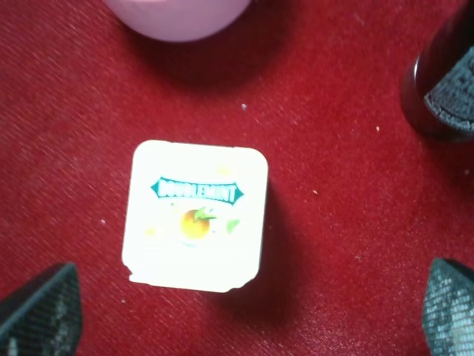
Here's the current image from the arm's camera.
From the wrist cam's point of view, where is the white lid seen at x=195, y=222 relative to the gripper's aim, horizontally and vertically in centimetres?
left: 1.5, up: 1.0
